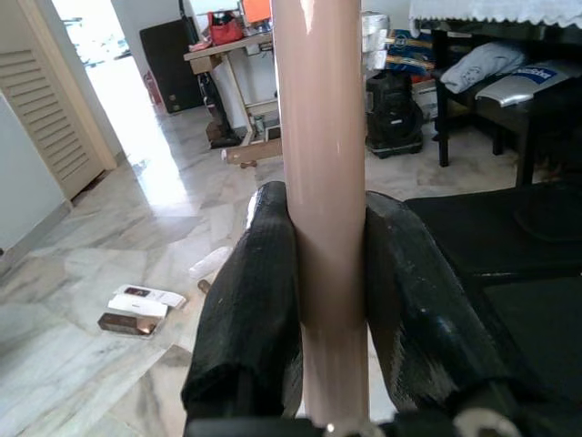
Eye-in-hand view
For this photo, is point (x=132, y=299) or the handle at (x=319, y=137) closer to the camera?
the handle at (x=319, y=137)
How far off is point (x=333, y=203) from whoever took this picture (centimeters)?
7.6 cm
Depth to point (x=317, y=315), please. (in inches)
3.3 in
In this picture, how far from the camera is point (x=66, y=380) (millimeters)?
1121 mm
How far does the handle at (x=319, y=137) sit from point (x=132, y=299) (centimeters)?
140.3 cm
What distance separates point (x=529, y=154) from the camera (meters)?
1.018 m
